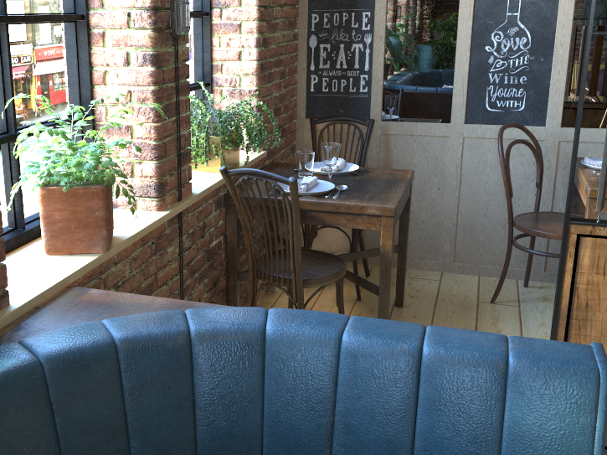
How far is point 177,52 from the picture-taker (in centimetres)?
260

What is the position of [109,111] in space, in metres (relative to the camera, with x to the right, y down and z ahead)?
(-0.68, -0.41, 2.53)

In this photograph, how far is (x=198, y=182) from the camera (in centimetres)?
305

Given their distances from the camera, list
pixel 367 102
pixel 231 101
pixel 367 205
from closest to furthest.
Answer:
pixel 367 205
pixel 231 101
pixel 367 102

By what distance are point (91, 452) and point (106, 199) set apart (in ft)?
2.62

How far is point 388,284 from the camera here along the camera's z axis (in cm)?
320

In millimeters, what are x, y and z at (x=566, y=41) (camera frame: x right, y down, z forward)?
(1344, -964, 4017)

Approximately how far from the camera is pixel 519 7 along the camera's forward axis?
402 cm

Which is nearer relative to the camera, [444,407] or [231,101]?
[444,407]

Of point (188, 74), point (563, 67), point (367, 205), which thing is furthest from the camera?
point (563, 67)

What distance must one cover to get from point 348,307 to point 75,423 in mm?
2532

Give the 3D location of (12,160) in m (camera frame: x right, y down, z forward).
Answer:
(-0.89, -0.20, 2.15)

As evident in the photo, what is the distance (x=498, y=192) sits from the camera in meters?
4.31

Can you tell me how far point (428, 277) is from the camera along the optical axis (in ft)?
14.5

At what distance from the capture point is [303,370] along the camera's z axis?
5.42ft

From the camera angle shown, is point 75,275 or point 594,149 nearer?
point 75,275

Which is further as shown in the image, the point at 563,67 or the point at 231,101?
the point at 563,67

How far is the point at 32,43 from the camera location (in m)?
2.22

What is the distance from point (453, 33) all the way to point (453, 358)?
291 cm

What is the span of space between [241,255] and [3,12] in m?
1.82

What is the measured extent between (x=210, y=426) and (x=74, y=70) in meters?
1.42

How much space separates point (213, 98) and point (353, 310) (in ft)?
4.30

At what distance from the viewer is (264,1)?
359 centimetres
